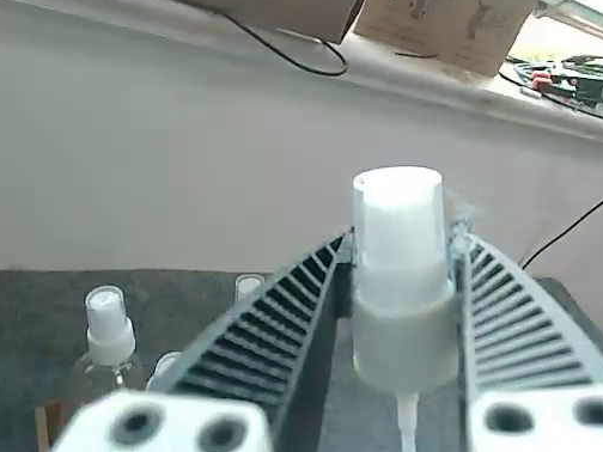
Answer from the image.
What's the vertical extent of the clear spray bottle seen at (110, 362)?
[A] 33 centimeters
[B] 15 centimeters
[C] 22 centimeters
B
